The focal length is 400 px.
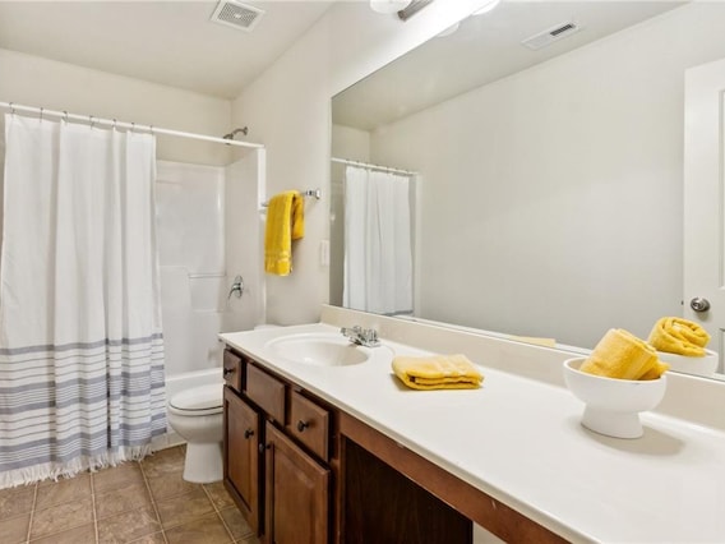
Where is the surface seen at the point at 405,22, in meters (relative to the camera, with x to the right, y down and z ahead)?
(0.17, -1.02, 1.66)

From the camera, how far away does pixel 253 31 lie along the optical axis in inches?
88.5

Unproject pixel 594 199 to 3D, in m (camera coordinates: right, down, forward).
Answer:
(0.62, -0.19, 1.11)

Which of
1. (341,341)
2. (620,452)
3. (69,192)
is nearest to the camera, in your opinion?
(620,452)

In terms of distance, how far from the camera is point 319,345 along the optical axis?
1730 millimetres

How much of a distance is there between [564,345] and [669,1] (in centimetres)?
87

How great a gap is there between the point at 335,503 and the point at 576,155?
1150 millimetres

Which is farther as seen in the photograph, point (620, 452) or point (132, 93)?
point (132, 93)

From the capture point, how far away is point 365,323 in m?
1.84

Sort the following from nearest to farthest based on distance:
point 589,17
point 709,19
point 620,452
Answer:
point 620,452 → point 709,19 → point 589,17

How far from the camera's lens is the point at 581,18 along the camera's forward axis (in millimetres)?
1150

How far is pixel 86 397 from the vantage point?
207 cm

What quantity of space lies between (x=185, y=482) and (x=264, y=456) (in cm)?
91

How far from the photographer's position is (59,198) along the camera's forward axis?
2032 mm

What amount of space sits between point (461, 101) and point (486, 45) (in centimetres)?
19

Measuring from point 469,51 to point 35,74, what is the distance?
273 centimetres

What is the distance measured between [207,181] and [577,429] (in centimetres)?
300

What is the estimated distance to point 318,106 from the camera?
2.18 m

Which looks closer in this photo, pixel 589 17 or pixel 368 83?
pixel 589 17

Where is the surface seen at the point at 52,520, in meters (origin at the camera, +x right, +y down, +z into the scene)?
(-1.34, 1.07, 1.69)

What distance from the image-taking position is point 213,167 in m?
3.16

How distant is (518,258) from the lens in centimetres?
129

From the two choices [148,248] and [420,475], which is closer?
[420,475]
